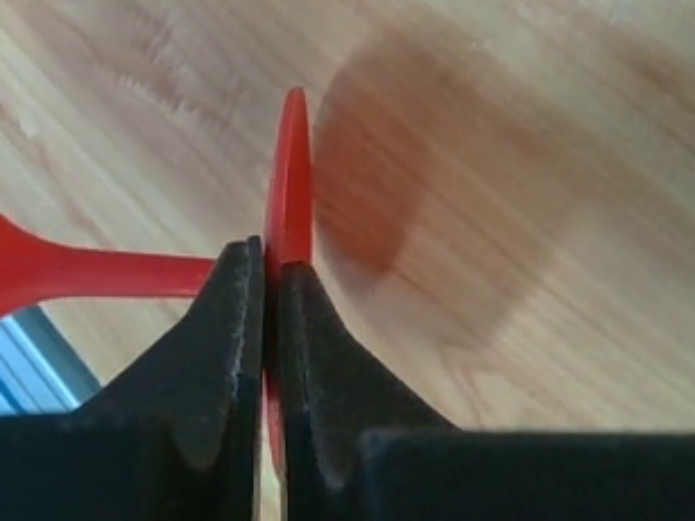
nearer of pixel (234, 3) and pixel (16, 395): pixel (234, 3)
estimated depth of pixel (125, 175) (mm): 264
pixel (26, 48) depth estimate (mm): 274
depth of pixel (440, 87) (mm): 165
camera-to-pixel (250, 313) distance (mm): 116
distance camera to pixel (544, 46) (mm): 146
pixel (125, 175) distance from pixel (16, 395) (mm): 219
